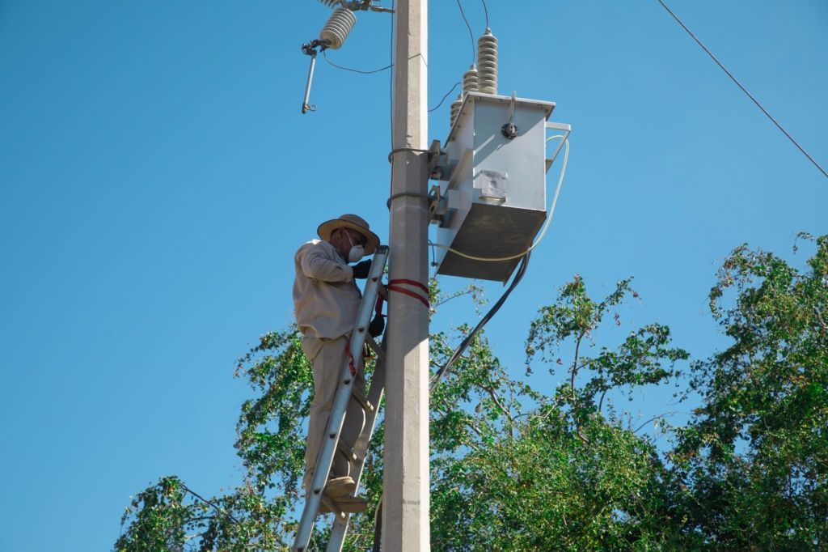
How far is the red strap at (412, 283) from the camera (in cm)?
918.7
